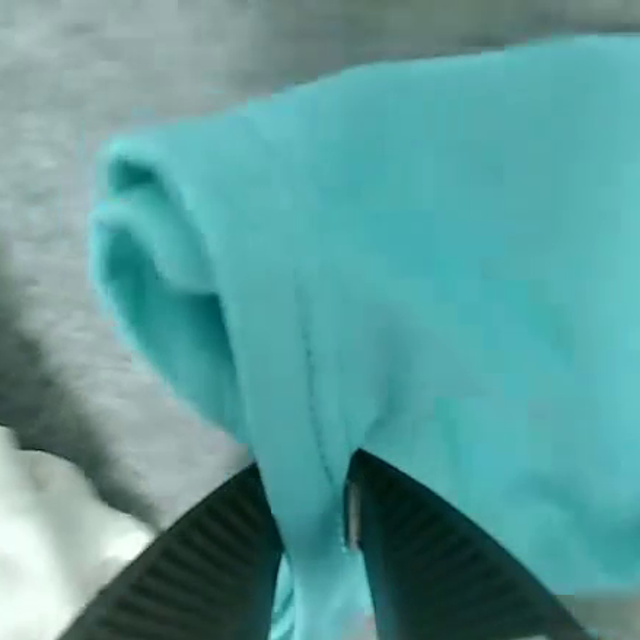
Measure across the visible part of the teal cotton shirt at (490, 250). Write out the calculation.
True size ≈ 14.5 cm
Edge pixels: (435, 61), (590, 592)
Apparent size = sqrt((590 - 435)^2 + (592 - 61)^2) = 553 px
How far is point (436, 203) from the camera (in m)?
0.15
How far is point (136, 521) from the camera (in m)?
0.19
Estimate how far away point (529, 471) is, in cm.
17.6
